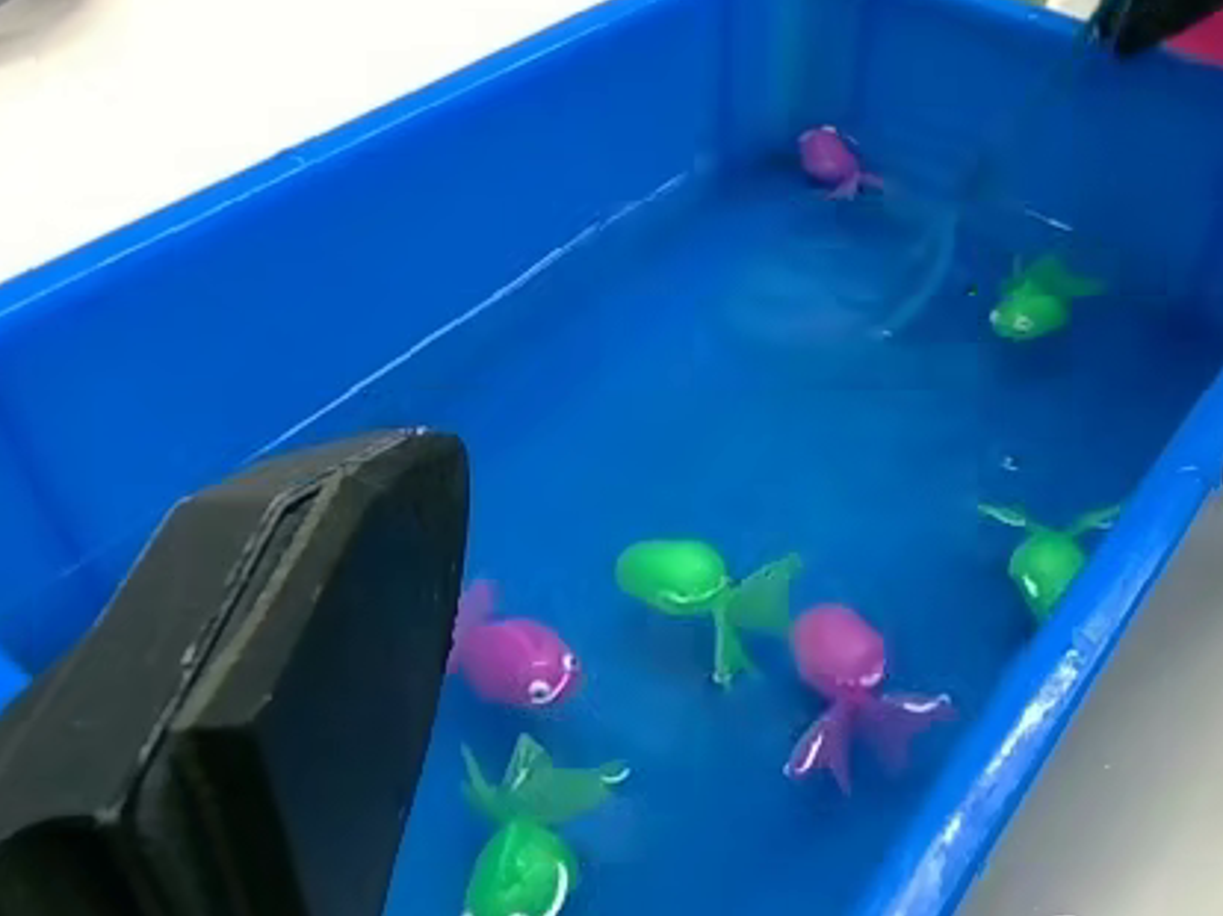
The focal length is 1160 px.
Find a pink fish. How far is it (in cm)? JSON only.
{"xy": [837, 648], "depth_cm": 22.3}
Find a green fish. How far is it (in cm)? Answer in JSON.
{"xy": [524, 879], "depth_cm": 19.1}
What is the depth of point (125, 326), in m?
0.214
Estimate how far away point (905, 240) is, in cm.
34.7
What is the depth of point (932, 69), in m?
0.333
